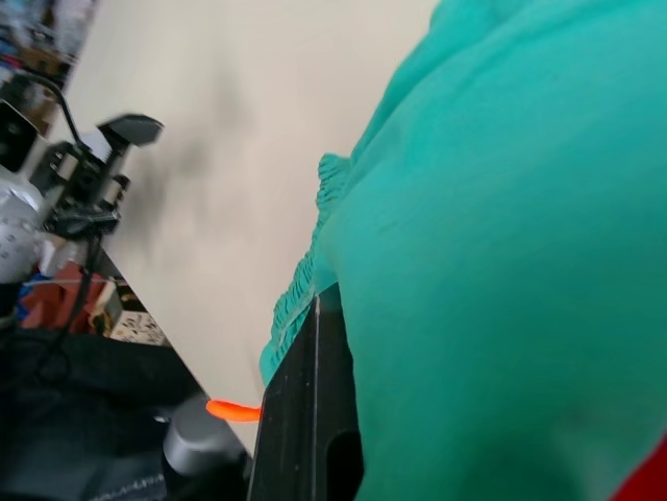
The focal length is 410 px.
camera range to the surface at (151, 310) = 15.2 in.
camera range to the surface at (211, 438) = 16.3 in.
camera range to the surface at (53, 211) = 13.3 in.
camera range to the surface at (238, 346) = 11.8 in.
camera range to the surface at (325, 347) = 2.7 in.
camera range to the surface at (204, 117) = 15.2 in.
